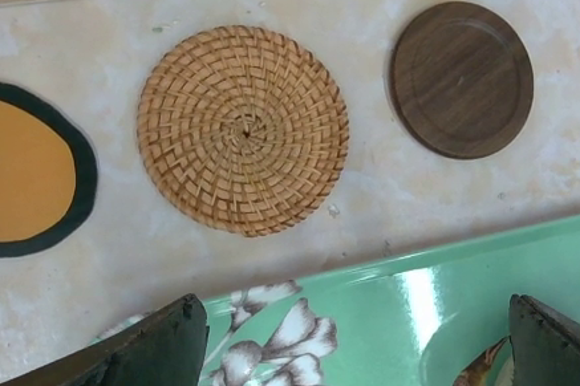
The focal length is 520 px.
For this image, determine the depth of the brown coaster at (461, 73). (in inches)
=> 11.7
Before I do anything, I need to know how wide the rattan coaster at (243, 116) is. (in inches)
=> 4.2
